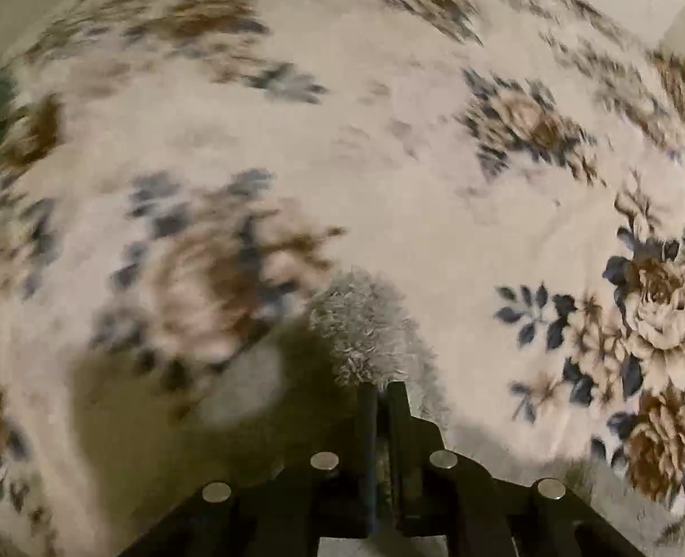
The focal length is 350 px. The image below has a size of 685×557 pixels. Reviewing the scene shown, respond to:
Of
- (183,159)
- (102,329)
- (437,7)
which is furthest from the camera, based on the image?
(437,7)

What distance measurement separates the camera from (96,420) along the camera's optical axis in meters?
0.202

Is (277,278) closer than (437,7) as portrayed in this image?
Yes

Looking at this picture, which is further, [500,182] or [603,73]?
[603,73]

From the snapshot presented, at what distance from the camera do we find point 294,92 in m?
0.325

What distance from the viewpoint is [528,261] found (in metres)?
0.294

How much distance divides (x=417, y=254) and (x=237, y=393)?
6.95 inches

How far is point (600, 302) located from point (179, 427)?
0.407 m

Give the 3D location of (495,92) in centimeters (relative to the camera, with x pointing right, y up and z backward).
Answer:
(19.5, 25.0, -37.6)

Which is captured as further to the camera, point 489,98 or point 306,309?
point 489,98

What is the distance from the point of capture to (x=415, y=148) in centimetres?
31.8

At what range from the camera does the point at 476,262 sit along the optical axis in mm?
284

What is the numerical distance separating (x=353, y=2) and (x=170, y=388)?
567mm

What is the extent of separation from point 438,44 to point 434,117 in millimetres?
177

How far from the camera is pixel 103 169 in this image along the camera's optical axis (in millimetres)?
270

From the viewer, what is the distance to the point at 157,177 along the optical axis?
0.274m

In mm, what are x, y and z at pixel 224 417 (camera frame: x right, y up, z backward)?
(-84, -95, -217)

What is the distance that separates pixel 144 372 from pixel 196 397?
46 mm

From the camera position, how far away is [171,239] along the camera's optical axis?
10.12 inches

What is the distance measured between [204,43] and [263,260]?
1.065 feet

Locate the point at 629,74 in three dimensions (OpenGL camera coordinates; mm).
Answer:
(738, 569, -550)

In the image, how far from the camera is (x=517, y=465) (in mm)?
225

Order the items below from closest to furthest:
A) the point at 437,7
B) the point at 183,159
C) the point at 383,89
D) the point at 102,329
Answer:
the point at 102,329
the point at 183,159
the point at 383,89
the point at 437,7
